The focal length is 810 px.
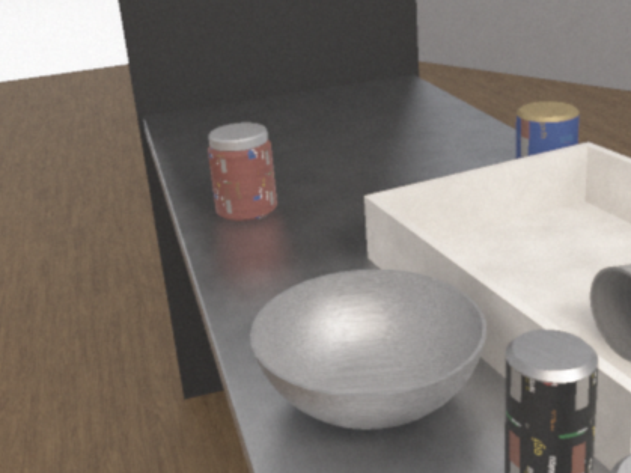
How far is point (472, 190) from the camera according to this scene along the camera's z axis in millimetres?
918

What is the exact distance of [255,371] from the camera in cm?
72.6

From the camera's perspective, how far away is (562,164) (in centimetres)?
95.6

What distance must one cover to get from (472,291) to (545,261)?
7.54 inches

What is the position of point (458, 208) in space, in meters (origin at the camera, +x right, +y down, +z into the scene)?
(0.162, -0.032, 0.920)

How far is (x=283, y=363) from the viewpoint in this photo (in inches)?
27.16

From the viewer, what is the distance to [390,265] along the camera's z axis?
2.805 ft

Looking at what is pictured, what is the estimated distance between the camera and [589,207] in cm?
97.6

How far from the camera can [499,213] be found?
0.946 metres

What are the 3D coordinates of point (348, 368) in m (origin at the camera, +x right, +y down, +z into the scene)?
(0.029, 0.114, 0.713)

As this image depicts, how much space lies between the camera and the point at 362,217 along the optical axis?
1.008m

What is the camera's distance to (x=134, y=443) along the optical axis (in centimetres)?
166.0

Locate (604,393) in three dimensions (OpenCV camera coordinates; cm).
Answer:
(19.9, 10.7, 56.8)
